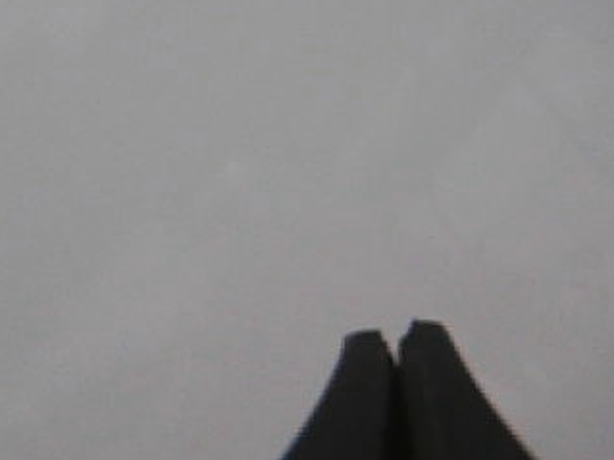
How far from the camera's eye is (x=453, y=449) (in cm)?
8.5

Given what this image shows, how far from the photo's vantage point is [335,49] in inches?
10.21

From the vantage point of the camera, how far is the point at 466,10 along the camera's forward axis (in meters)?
0.249

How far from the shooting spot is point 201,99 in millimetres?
274

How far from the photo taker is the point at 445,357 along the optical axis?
105 mm

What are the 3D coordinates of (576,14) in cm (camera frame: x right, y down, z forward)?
(7.3, -5.8, 24.5)

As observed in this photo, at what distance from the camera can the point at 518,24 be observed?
0.816 ft

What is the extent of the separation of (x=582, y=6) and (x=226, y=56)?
0.328 ft

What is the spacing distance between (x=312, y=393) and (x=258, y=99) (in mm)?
105

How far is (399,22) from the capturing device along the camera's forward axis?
0.831ft

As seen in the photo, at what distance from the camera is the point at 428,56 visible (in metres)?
0.256

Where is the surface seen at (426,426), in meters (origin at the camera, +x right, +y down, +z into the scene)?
(0.011, 0.018, 0.090)

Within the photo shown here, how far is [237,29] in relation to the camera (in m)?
0.263

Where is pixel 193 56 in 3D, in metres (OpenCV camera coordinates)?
(-0.032, -0.049, 0.269)
